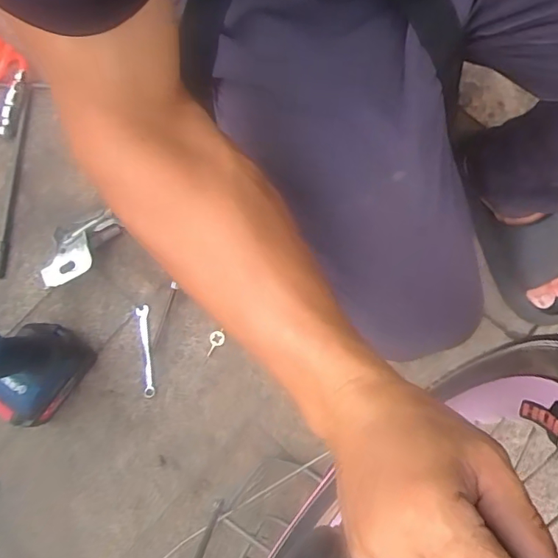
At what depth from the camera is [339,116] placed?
38.7cm

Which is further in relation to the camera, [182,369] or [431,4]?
[182,369]

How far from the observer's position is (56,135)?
26.18 inches

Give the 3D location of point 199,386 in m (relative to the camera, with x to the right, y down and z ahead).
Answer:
(-0.097, 0.132, 0.626)

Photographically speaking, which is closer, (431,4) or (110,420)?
(431,4)

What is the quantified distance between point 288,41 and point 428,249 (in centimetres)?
18.3

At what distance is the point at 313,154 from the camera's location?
0.39 m

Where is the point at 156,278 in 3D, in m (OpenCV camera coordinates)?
(-0.156, 0.000, 0.645)

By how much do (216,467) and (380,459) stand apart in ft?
1.45

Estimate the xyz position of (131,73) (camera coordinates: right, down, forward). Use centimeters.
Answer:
(-7.1, -9.9, 24.6)

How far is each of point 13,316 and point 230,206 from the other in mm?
466

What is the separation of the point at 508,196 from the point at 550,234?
0.08 metres

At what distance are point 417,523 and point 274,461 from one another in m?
0.42

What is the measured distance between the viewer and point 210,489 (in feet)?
1.99

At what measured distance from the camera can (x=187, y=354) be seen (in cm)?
63.0

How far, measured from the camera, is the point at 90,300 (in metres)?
0.64

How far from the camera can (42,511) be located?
0.59 meters

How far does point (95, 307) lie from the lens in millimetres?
635

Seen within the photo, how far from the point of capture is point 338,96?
0.39 meters

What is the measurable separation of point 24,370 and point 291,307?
14.74 inches

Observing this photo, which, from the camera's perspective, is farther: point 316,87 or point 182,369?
point 182,369
